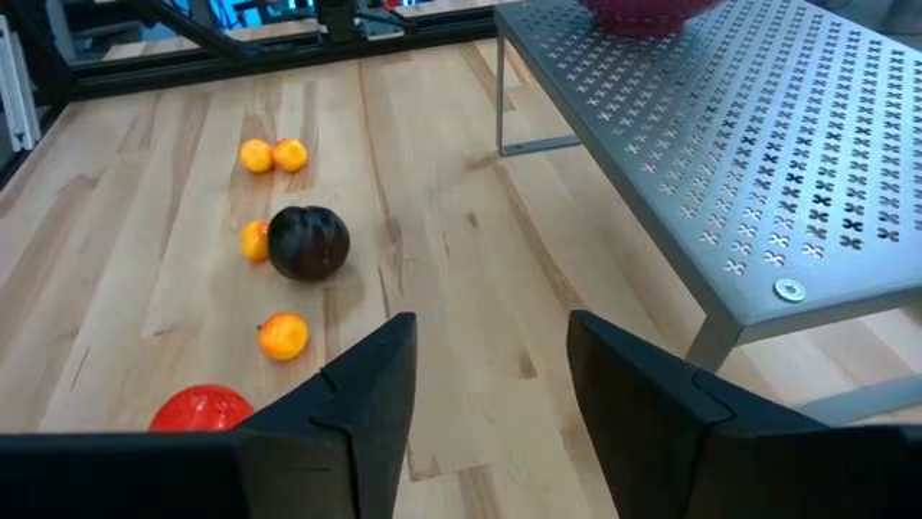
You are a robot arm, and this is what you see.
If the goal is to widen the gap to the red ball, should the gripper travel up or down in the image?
up
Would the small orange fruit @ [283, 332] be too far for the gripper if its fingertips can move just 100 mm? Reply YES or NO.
YES
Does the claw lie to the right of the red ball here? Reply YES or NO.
YES
